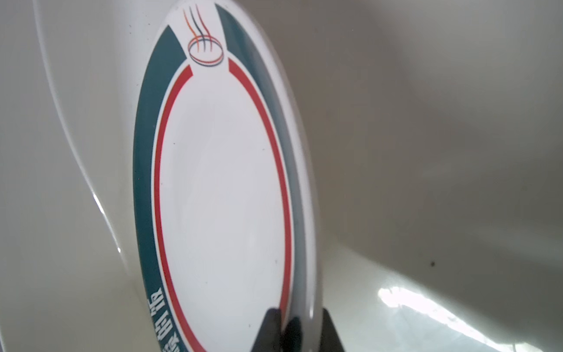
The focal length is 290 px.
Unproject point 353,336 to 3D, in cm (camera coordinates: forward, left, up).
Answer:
(12.0, -2.9, -6.0)

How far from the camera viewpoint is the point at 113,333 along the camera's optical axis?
0.715ft

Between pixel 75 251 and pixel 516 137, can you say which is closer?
pixel 516 137

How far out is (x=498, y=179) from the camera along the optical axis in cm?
7.5

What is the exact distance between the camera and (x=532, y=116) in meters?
0.07

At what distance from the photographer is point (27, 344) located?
0.19 m

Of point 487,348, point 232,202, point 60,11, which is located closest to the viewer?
point 487,348

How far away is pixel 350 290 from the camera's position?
0.12 metres

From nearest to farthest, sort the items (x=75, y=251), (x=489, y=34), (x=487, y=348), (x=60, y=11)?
(x=489, y=34)
(x=487, y=348)
(x=60, y=11)
(x=75, y=251)

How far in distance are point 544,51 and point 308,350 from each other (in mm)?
87

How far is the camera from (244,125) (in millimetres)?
119

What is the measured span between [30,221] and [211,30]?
16.5 centimetres

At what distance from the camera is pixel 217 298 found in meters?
0.16

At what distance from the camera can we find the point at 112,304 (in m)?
0.22

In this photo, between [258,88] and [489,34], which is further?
[258,88]

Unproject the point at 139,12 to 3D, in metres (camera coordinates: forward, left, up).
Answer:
(0.178, 0.086, 0.094)

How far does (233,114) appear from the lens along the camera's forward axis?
0.12 meters

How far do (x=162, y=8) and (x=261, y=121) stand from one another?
0.11m

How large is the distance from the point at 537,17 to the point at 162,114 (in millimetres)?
162

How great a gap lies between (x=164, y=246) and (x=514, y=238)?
179 millimetres

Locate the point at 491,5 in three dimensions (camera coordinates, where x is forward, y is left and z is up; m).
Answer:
(0.065, -0.050, 0.038)

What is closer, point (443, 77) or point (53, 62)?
point (443, 77)

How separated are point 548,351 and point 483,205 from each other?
0.04m
